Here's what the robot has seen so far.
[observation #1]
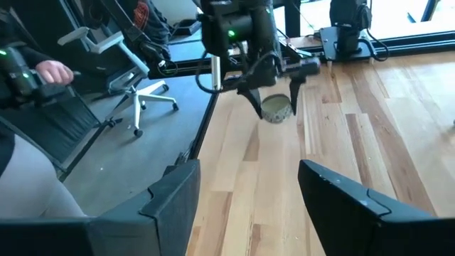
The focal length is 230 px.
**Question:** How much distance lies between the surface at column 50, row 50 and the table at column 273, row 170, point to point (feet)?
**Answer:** ~8.4 ft

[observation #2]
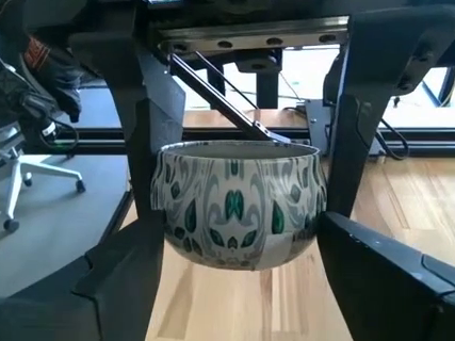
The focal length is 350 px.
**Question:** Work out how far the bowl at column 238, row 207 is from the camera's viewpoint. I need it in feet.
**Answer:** ~0.3 ft

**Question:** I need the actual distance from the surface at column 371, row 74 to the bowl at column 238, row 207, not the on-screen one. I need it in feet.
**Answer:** ~0.2 ft

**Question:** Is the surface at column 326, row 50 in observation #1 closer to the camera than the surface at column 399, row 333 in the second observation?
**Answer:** no

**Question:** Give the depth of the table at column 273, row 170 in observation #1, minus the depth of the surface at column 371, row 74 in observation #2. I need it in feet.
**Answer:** 1.1 ft

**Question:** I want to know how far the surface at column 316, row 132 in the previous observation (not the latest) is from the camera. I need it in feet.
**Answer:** ~1.6 ft

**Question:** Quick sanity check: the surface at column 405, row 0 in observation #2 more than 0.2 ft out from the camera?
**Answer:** yes

